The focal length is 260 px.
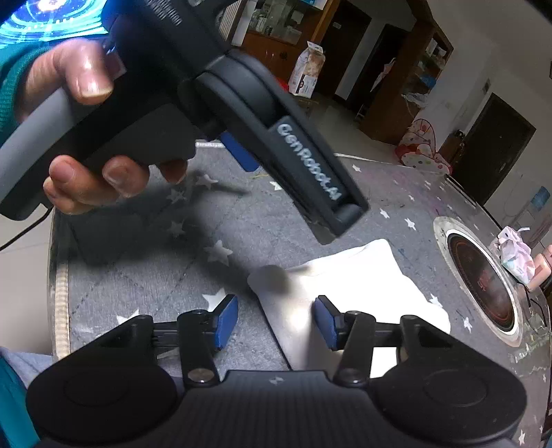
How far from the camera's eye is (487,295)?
335 mm

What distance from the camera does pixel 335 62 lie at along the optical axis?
3821 mm

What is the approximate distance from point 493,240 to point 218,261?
0.797 metres

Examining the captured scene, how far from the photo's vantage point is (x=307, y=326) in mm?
157

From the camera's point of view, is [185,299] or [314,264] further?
[314,264]

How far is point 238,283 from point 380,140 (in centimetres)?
399.3

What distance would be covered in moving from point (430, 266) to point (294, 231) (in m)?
0.207

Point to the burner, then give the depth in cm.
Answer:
[483, 275], 37.8 cm

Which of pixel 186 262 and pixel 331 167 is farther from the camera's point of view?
pixel 186 262

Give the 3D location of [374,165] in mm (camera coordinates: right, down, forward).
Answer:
(210, -156, 501)

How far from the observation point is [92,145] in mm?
87

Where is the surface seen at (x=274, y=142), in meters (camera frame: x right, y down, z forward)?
(-0.001, -0.033, 0.084)

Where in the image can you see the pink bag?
(515,255)

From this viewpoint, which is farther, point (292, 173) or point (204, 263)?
point (204, 263)

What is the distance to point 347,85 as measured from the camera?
4081mm

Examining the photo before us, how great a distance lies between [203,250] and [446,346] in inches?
6.90

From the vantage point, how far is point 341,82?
13.546 ft

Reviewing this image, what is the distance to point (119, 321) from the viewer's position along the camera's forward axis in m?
0.133

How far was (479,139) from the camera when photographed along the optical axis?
314.5 centimetres

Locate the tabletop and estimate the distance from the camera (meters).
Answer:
(145, 286), 0.157 meters

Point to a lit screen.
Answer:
(45, 17)
